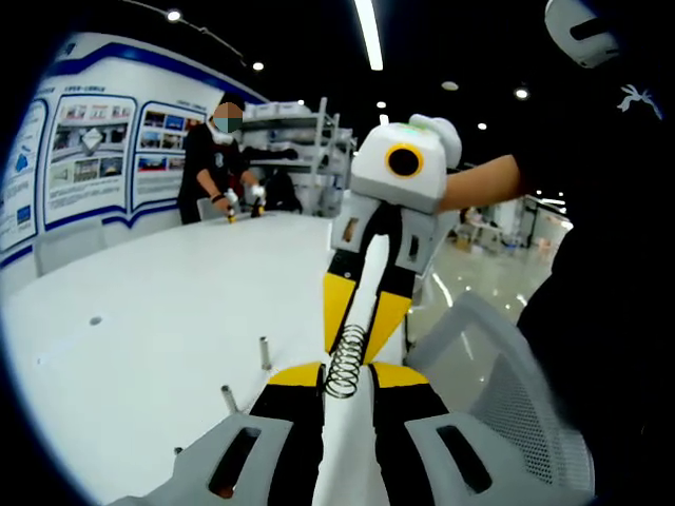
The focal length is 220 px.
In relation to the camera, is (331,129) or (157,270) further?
(331,129)

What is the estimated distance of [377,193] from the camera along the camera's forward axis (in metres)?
0.174

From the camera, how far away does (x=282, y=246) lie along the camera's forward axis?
0.894 metres

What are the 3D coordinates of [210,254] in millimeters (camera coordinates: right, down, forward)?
(-468, -14, 691)

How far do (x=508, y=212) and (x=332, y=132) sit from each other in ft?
15.739

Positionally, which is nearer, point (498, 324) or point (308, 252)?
point (498, 324)

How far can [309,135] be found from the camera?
2910 millimetres

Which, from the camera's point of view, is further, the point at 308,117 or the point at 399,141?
the point at 308,117

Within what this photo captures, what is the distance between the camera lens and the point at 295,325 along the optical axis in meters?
0.411

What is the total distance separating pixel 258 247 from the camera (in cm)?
84.0

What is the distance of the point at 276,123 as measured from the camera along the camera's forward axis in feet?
7.755

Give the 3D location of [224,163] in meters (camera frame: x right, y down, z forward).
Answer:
(-0.797, -0.634, 1.250)

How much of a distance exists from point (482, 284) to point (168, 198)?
157.64 inches

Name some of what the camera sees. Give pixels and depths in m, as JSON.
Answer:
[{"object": "spring", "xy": [347, 357], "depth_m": 0.117}]

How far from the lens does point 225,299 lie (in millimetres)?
449

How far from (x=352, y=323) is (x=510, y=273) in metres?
4.111

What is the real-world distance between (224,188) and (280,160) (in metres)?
1.053

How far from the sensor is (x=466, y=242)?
178.81 inches
